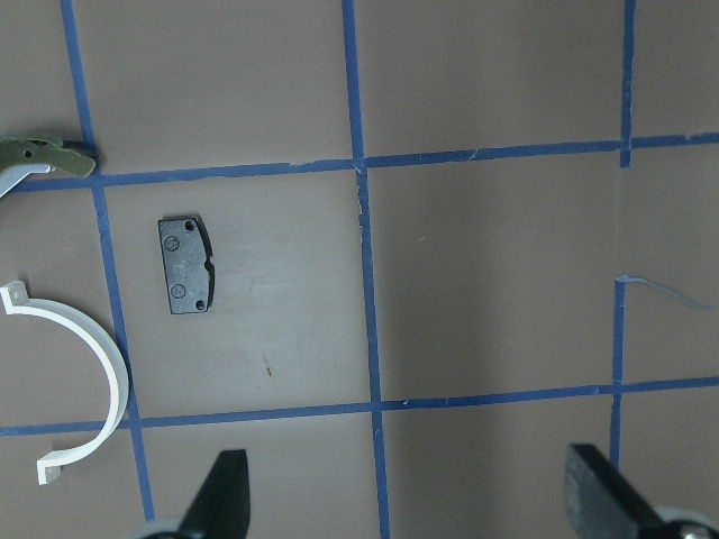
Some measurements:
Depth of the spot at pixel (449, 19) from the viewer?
450 millimeters or so.

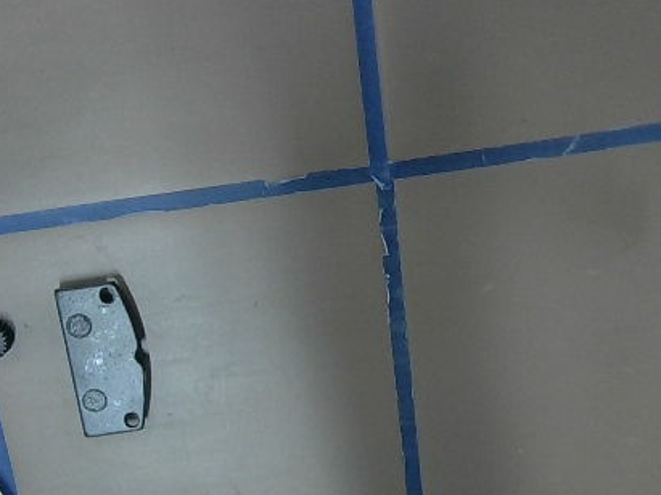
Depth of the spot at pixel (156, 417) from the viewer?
424 millimeters or so.

